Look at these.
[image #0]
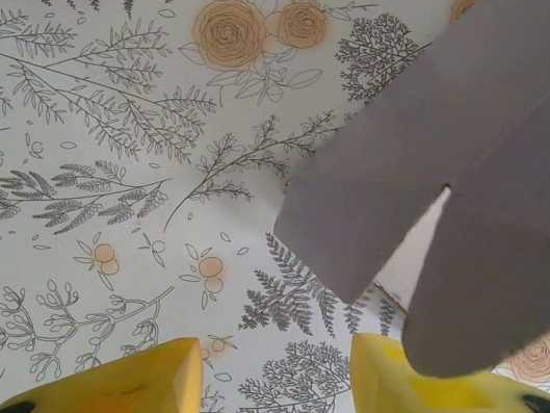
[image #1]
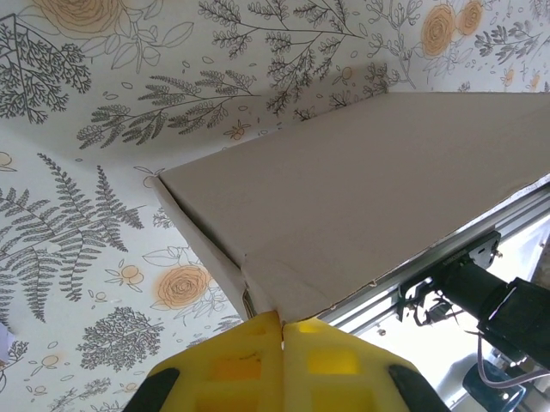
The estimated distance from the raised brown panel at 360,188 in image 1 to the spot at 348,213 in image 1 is 0.018m.
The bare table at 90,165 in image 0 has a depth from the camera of 0.218m.
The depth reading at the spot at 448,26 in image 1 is 0.279m.
